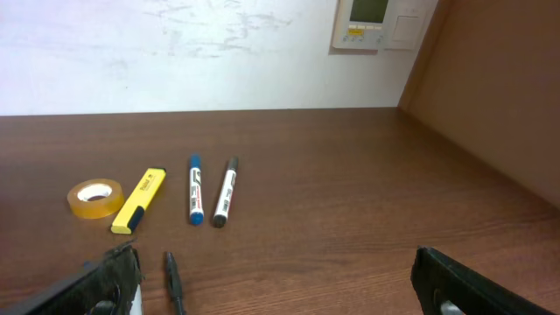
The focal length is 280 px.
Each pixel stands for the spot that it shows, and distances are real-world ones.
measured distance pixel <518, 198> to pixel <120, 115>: 71.9cm
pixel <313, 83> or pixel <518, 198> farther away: pixel <313, 83>
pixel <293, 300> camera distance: 26.7cm
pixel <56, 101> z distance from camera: 52.2cm
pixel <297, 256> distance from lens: 31.1cm
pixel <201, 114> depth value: 59.7cm
